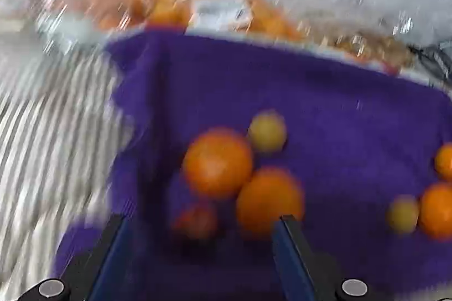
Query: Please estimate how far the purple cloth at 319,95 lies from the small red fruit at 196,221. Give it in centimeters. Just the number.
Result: 18
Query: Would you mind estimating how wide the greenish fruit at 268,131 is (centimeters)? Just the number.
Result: 3
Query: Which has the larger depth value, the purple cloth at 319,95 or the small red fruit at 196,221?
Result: purple cloth
